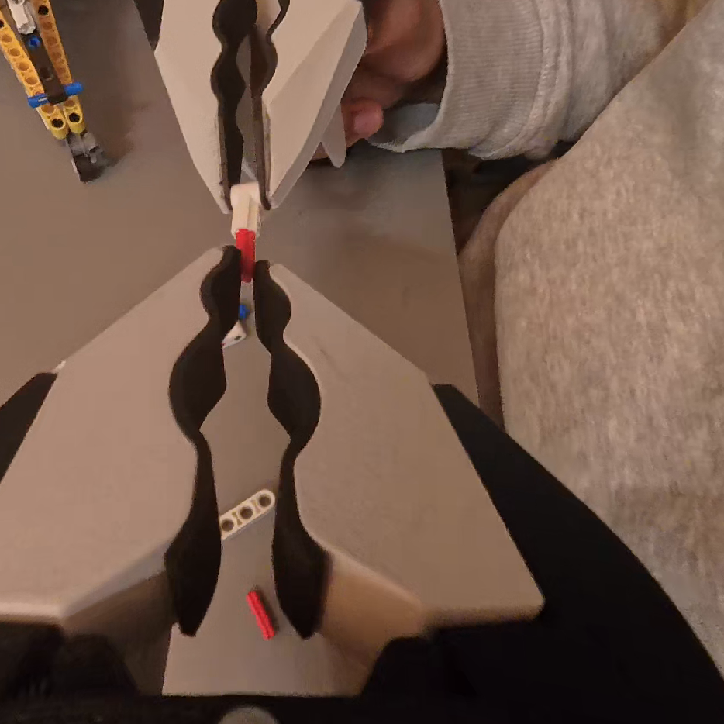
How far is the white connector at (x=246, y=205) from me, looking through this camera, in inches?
Approximately 6.0 inches
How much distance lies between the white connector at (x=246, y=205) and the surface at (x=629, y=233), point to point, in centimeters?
Approximately 17.0 centimeters
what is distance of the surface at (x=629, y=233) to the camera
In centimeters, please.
Approximately 26.2 centimeters
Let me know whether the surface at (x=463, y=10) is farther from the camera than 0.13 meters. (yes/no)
Yes
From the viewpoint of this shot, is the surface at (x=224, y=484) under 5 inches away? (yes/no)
No
